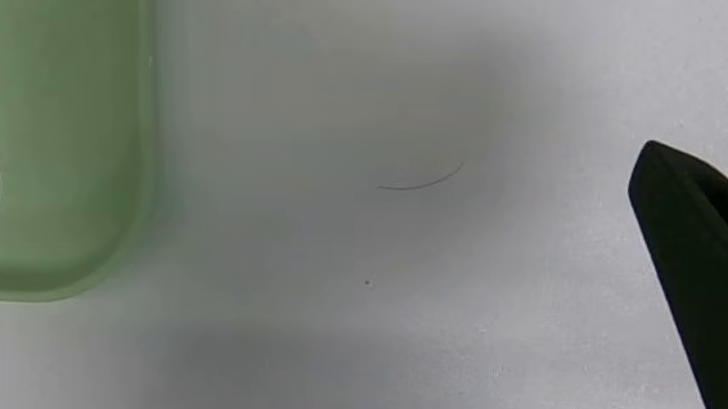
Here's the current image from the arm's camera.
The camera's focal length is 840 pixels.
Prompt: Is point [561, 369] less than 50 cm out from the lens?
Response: yes

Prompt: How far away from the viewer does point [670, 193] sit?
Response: 12.4 cm

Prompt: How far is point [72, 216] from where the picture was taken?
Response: 21.4 cm

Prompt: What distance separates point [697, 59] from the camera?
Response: 19.9 cm

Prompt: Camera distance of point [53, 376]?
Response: 22.2 cm

